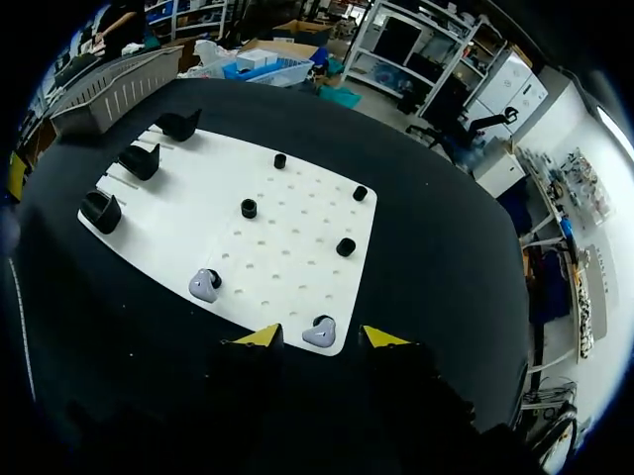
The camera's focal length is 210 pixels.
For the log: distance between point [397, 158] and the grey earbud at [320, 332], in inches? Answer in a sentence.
A straight line from point [397, 158] to the grey earbud at [320, 332] would be 10.0 inches long.
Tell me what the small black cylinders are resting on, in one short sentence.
The small black cylinders are on the white board.
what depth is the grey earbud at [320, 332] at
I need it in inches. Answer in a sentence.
The estimated depth of the grey earbud at [320, 332] from the camera is 4.2 inches.
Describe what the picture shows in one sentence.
A gripper with yellow-tipped fingers is in front of a white board holding small black and grey pieces on a dark table, with a cluttered workshop behind it.
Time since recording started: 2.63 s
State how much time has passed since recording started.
2.63 seconds
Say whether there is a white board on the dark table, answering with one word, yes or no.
Yes
